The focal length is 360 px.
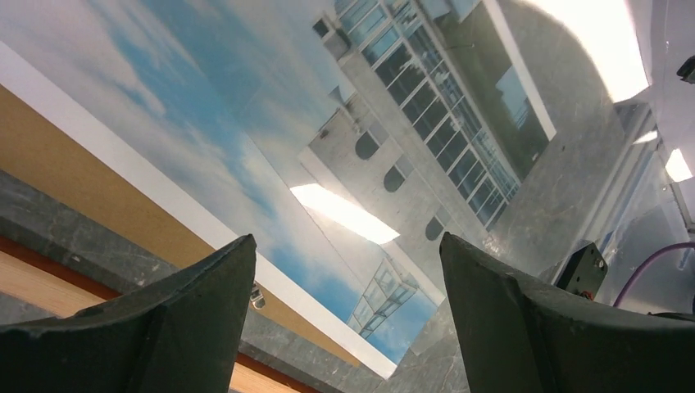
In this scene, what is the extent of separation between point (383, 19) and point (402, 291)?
20.9cm

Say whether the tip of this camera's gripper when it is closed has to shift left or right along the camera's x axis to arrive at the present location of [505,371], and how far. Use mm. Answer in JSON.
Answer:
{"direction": "right", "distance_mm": 41}

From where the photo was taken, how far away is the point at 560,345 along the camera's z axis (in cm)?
6.8

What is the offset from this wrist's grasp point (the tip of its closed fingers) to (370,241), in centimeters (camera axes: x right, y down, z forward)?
(1.5, 1.5, 12.0)

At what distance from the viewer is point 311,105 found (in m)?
0.232

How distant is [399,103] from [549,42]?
200 millimetres

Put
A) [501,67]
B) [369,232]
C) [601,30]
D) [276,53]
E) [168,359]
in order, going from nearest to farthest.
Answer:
[168,359] < [276,53] < [369,232] < [501,67] < [601,30]

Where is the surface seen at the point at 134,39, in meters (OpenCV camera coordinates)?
(-0.112, -0.081, 0.180)

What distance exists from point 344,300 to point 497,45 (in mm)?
254

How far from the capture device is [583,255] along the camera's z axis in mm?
419

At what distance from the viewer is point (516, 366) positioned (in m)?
0.085

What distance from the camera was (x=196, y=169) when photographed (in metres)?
0.202

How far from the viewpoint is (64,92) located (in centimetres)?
16.9

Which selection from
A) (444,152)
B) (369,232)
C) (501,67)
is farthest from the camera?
(501,67)

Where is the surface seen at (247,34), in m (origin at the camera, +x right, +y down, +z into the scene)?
(-0.062, -0.096, 0.207)

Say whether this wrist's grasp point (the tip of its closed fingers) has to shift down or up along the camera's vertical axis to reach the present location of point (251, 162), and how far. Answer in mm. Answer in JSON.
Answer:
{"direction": "up", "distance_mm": 40}

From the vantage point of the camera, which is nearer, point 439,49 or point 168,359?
point 168,359

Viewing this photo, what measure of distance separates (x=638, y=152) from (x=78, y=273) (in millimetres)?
611

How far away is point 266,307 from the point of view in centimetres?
23.5

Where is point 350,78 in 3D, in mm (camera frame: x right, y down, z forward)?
(-2, -82, 243)

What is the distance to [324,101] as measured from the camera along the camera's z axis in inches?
9.30

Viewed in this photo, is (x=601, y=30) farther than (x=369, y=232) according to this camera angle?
Yes

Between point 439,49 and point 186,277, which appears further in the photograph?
point 439,49

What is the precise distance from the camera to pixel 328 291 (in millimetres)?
256

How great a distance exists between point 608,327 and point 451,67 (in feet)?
0.874

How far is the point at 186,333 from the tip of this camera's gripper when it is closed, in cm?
7.7
